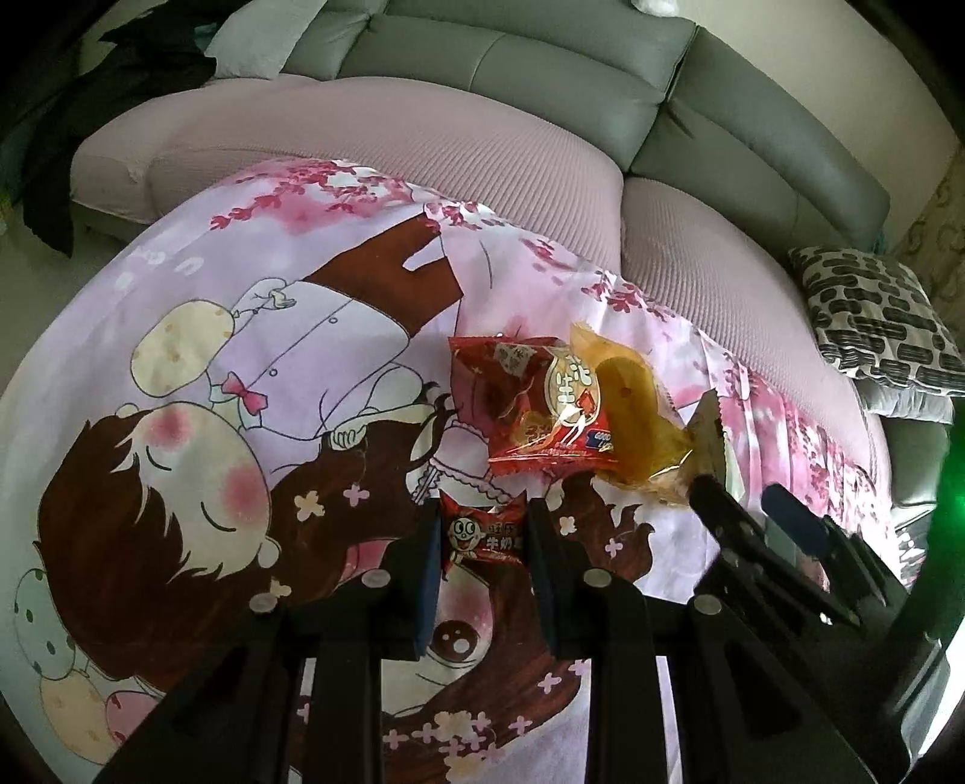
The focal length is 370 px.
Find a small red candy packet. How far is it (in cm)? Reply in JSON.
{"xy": [541, 393], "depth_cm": 14.6}
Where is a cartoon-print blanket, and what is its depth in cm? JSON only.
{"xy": [246, 406], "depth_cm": 14.5}
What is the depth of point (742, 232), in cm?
60.3
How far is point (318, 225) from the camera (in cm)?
21.8
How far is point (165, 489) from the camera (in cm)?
11.8
